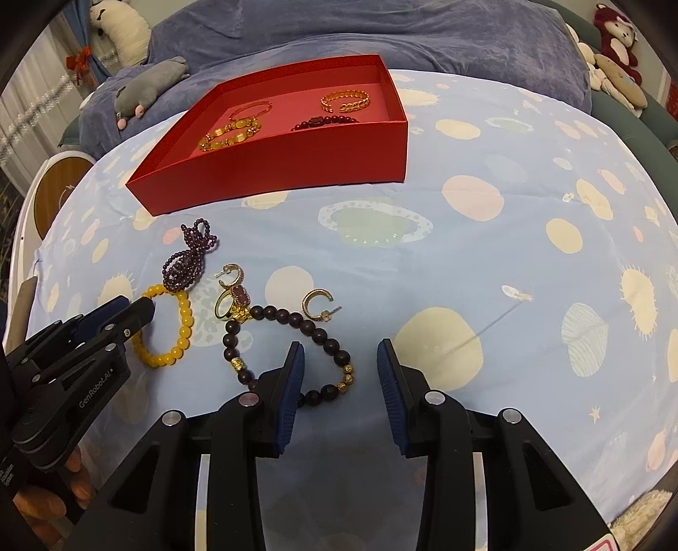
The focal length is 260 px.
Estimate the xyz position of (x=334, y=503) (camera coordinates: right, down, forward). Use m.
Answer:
(-0.003, 0.102, 0.092)

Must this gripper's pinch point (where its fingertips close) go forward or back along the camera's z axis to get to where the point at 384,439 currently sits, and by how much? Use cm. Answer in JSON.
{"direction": "back", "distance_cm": 2.4}

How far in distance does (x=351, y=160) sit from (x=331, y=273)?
0.259 feet

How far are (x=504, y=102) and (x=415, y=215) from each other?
0.290 meters

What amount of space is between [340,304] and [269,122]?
0.248 metres

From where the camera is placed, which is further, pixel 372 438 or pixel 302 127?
pixel 302 127

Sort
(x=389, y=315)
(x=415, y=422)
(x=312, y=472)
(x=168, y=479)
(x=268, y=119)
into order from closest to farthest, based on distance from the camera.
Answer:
(x=168, y=479), (x=415, y=422), (x=312, y=472), (x=389, y=315), (x=268, y=119)

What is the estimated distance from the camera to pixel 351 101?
0.261m

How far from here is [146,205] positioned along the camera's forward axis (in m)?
0.192

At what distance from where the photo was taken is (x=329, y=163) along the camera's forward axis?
166 millimetres

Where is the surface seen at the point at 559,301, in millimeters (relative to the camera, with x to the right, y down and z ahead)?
(135, 10, 119)

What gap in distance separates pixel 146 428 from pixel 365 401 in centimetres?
14.2

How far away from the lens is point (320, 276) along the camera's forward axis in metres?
0.151

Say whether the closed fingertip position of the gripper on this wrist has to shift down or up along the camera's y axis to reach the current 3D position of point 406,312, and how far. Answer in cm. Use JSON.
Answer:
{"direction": "up", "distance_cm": 2.2}

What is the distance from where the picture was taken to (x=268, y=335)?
0.453ft

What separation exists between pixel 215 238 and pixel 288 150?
80 mm

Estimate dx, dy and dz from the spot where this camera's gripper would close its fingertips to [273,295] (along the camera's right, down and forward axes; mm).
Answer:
(-40, -31, 20)

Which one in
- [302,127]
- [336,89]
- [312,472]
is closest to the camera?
[312,472]

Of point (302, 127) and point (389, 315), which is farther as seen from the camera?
point (302, 127)

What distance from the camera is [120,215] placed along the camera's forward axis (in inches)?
9.06

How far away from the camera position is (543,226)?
0.146m

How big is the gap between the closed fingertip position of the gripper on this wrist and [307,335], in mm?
22

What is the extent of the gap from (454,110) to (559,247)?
0.201 metres

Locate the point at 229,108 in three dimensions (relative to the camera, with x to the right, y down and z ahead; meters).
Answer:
(-0.173, -0.277, 0.316)

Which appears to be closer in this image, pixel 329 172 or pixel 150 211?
pixel 329 172

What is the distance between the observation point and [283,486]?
0.098 m

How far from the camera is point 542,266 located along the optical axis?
0.433 ft
